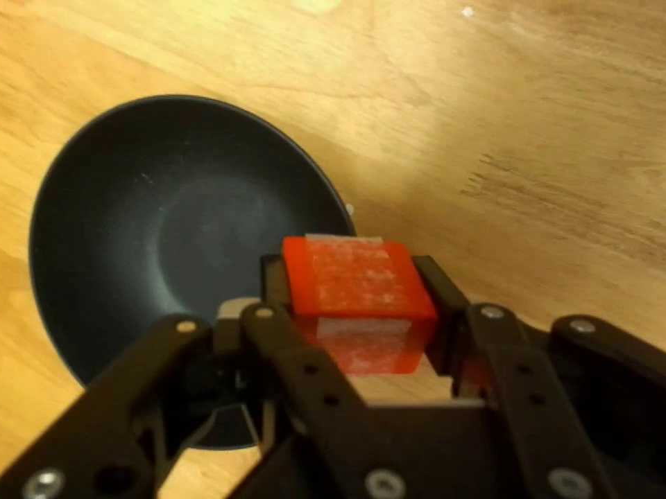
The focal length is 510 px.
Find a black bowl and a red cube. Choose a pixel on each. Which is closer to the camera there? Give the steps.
Black bowl: at (105, 208), depth ~ 28.9 cm
Red cube: at (347, 276), depth ~ 15.1 cm
Comparison: 15.1 < 28.9
Closer to the camera: red cube
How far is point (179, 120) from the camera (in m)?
0.247
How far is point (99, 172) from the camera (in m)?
0.271
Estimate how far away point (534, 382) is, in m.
0.092
